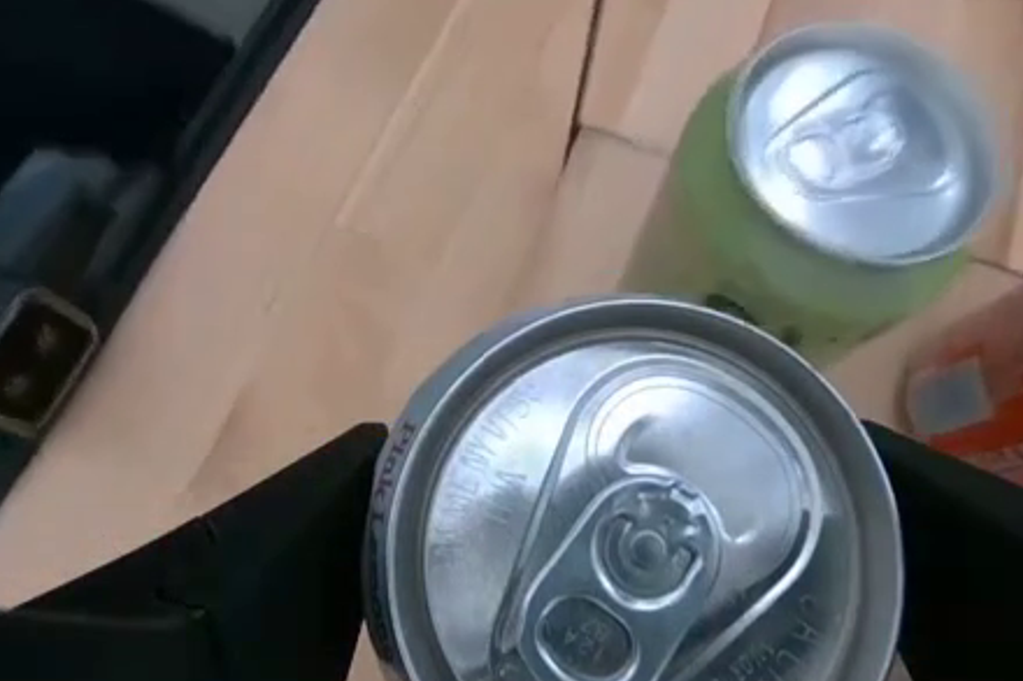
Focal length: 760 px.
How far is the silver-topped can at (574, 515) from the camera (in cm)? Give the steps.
True size ≈ 5.7 cm
Edge pixels: (370, 515), (896, 515)
Size in pixels = 896 − 370 = 526 px
Distance from the camera = focal length × true size / size in pixels = 760 × 5.7 / 526 = 8.2 cm
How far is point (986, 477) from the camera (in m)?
0.084
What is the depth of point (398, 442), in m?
0.086
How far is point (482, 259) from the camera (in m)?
0.310
